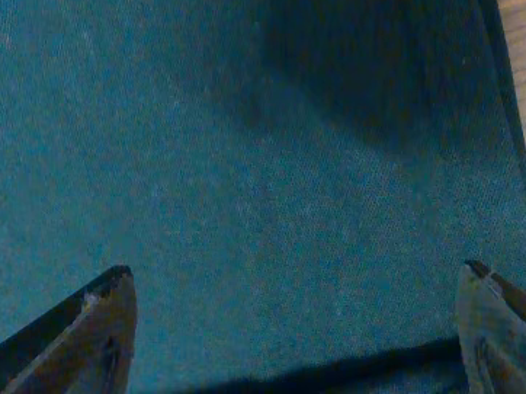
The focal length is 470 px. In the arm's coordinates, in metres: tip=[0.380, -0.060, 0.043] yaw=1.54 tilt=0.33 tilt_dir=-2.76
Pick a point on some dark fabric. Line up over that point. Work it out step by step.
Dark fabric: pixel (172, 71)
Going straight down, the gripper lands at: (316, 220)
Offset right in the image ~ -0.045 m
Offset up in the image ~ 0.047 m
Image right, in the arm's axes = (cos(yaw), sin(yaw)) = (cos(1.54), sin(1.54)) = (0.031, 1.000)
Image up, in the arm's axes = (-sin(yaw), cos(yaw)) = (-1.000, 0.031)
Move = offset right * image right + offset up * image up = -0.045 * (0.031, 1.000) + 0.047 * (-1.000, 0.031) = (-0.048, -0.044) m
Target = tip + move = (0.380, -0.060) + (-0.048, -0.044) = (0.332, -0.104) m
Length of the move = sqrt((-0.048)**2 + (-0.044)**2) = 0.065 m
Lined up before moving (within 0.02 m)? 0.065 >= 0.02, so no
